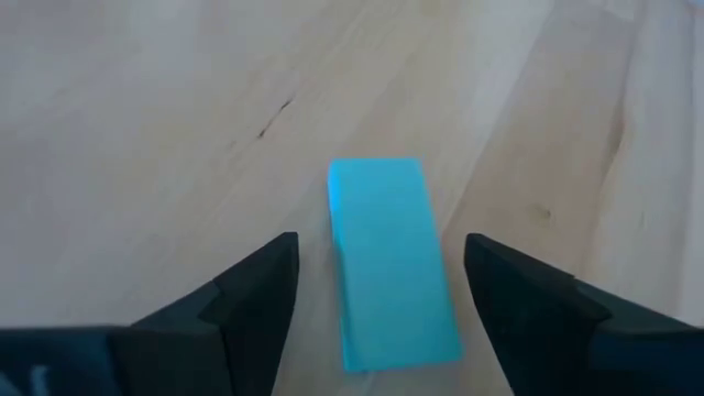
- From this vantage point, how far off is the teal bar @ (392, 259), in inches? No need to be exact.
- 4 in.
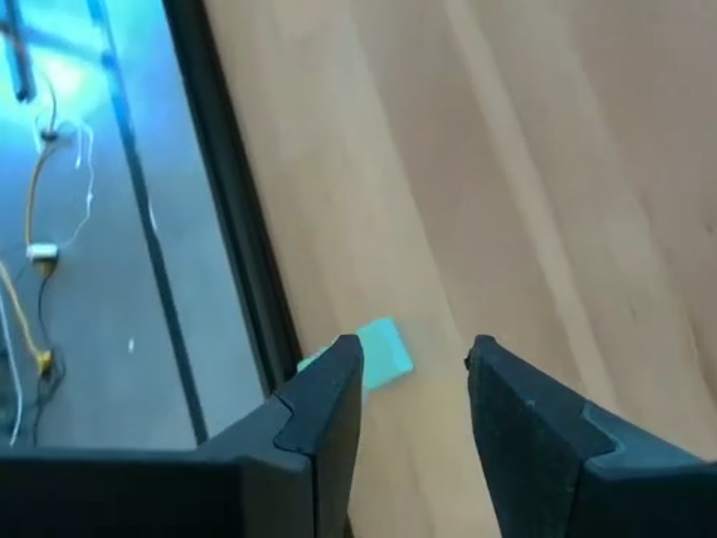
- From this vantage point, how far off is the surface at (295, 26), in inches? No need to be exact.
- 12 in.
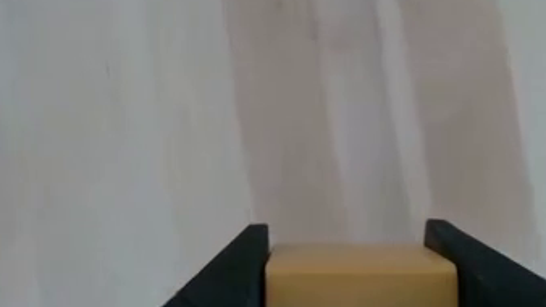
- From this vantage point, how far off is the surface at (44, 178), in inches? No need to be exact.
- 13 in.
